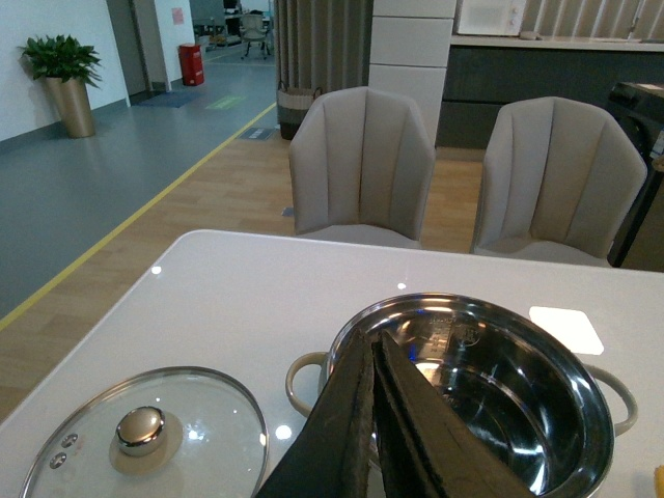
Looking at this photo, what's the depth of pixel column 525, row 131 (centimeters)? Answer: 129.8cm
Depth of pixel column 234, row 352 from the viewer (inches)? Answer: 23.3in
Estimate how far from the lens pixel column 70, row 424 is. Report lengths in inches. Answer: 18.4in
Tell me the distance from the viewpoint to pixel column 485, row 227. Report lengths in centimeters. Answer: 135.5cm
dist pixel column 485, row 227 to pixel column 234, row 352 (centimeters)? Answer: 102.4cm
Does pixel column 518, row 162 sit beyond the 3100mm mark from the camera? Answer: no
